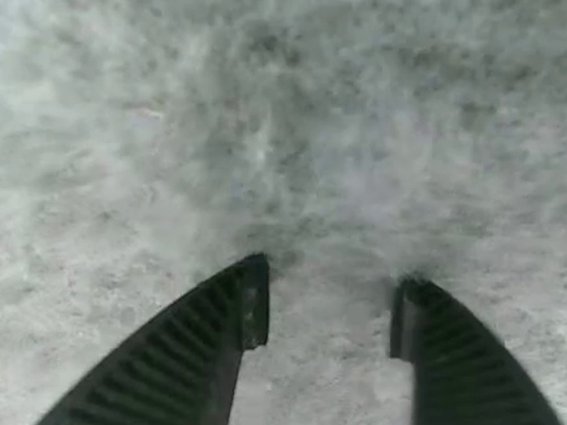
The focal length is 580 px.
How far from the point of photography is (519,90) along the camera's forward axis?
0.296 feet

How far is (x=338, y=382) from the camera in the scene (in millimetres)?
151

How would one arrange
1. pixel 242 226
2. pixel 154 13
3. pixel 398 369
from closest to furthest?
pixel 154 13, pixel 242 226, pixel 398 369

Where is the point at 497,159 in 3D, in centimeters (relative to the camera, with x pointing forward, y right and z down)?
(10.0, 3.7, -0.9)

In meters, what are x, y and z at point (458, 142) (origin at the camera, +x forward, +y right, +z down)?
(0.098, 0.030, -0.012)

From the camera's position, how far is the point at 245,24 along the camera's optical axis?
8.8 centimetres

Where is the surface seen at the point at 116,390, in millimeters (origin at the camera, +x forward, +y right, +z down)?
(92, -25, 27)

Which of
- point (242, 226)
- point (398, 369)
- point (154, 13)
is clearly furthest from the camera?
point (398, 369)

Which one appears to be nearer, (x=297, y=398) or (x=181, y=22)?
(x=181, y=22)

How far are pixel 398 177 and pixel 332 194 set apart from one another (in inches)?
0.51

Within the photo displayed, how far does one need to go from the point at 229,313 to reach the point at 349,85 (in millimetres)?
46

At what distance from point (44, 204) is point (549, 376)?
119 mm

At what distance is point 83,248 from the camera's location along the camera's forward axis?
0.419 feet

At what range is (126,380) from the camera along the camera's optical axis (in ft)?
0.31

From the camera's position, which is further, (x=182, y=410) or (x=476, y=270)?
(x=476, y=270)

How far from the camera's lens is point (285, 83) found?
9.5 centimetres

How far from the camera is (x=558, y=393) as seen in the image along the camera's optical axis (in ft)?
0.47

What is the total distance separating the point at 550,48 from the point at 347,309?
0.232 feet

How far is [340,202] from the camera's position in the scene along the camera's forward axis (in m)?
0.11

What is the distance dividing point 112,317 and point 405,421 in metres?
0.08

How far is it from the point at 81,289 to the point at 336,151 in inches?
2.77

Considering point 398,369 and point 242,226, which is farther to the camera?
point 398,369

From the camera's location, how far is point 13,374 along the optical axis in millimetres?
165
